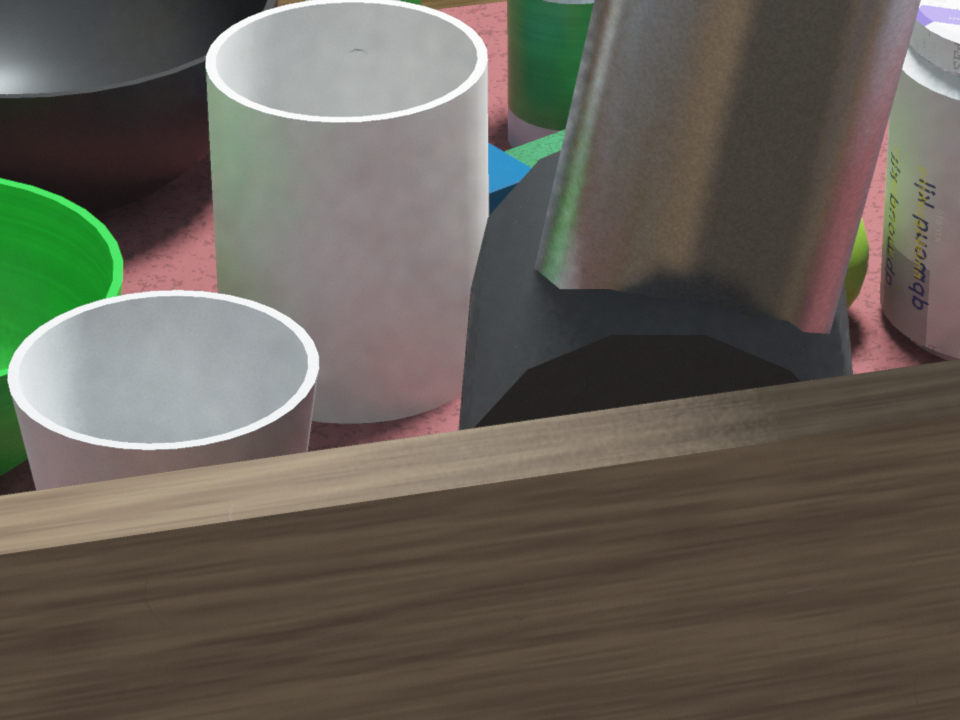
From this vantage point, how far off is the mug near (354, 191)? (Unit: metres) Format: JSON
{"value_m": 1.18}
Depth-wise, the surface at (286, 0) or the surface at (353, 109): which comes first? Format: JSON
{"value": "surface at (353, 109)"}
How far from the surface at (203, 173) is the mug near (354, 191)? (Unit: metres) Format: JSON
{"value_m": 0.21}
